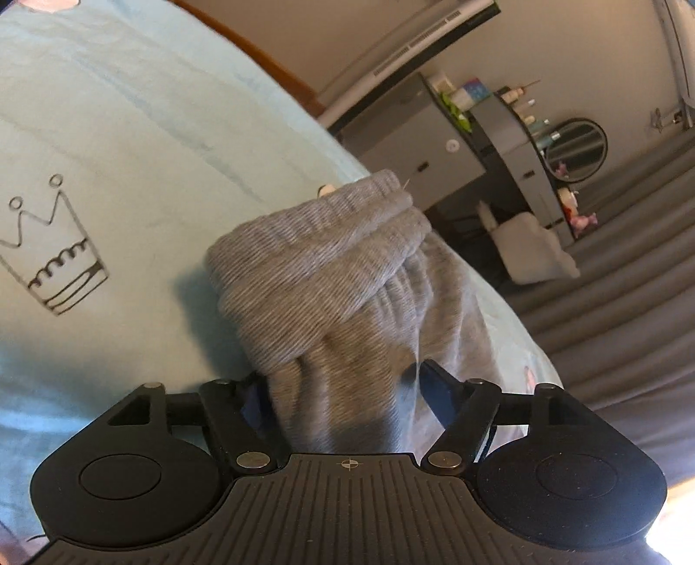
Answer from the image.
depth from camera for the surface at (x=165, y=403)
Somewhere near 7.8 cm.
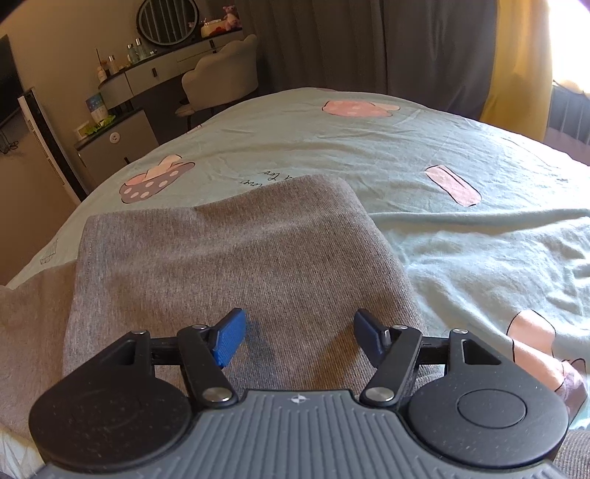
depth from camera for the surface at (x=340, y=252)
Somewhere near 19.9 cm.
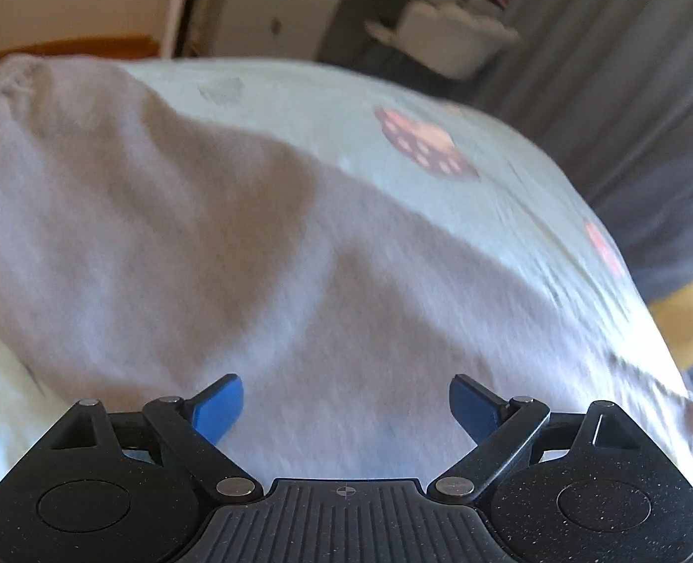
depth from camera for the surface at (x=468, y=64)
Somewhere near 126.8 cm.
